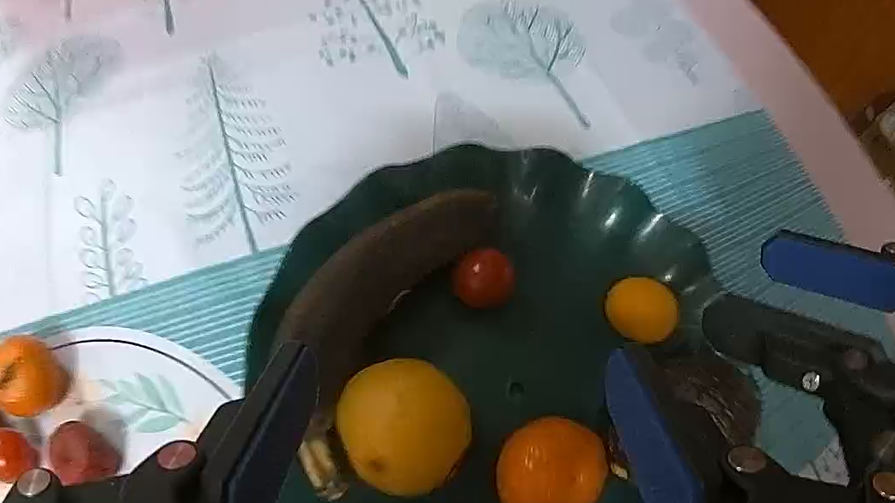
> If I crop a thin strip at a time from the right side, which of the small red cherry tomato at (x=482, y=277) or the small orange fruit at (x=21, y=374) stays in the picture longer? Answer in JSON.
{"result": "the small orange fruit"}
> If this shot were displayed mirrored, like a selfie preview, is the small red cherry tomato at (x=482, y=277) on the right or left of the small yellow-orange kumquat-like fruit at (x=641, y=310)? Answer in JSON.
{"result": "right"}
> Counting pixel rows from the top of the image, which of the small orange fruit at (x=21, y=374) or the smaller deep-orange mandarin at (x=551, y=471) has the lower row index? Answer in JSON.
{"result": "the small orange fruit"}
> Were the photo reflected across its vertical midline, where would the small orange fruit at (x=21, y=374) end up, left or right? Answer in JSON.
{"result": "right"}
